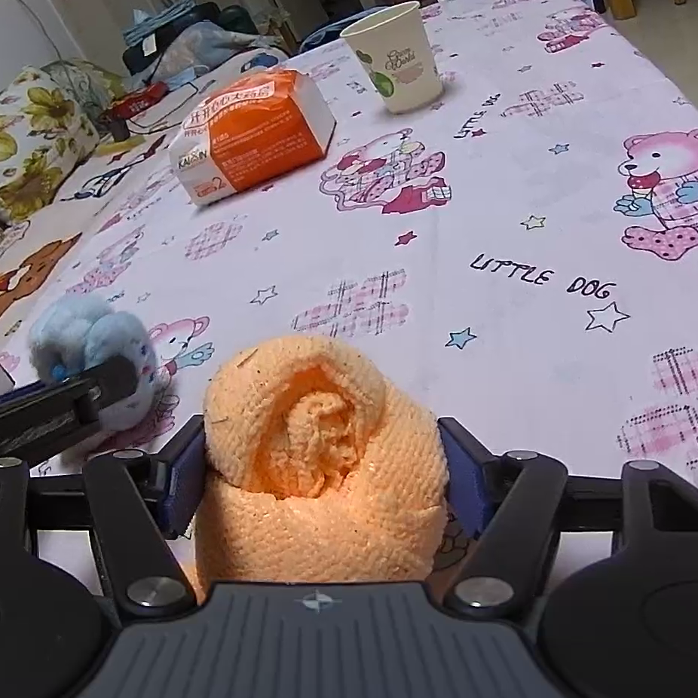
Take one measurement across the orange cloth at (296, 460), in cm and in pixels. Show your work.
Actual size ≈ 5.0 cm
Endpoints: (211, 464), (443, 454)
Size in pixels = √((443 - 211)² + (464 - 454)²) = 232 px
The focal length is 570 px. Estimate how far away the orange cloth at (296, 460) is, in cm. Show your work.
Distance from the camera = focal length × actual size / size in pixels = 570 × 5.0 / 232 = 12.3 cm
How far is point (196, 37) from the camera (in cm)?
149.9
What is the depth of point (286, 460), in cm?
11.8
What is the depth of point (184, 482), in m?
0.104
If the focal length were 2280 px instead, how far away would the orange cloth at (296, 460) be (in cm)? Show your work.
Distance from the camera = focal length × actual size / size in pixels = 2280 × 5.0 / 232 = 49.1 cm
